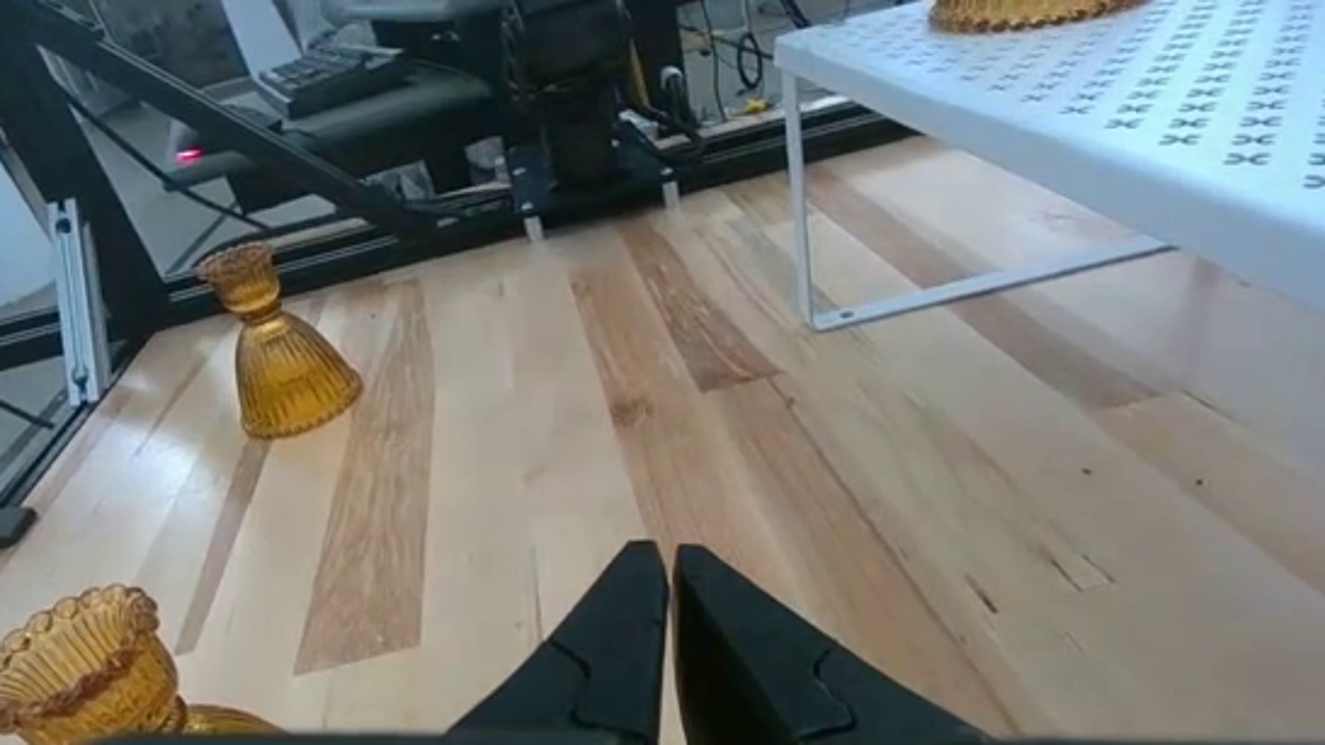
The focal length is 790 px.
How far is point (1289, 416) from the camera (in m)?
0.28
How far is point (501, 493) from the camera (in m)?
0.34
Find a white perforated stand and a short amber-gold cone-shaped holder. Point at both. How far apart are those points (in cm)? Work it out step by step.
White perforated stand: pixel (1178, 110), depth ≈ 16.6 cm
Short amber-gold cone-shaped holder: pixel (297, 379), depth ≈ 41.9 cm
Difference in the image plane ≈ 28.3 cm
Depth difference = 41.9 − 16.6 = 25.3 cm
Straight-line distance = √(difference in the image plane² + depth difference²) = √(28.3² + 25.3²) = 38.0 cm
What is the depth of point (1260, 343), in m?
0.31
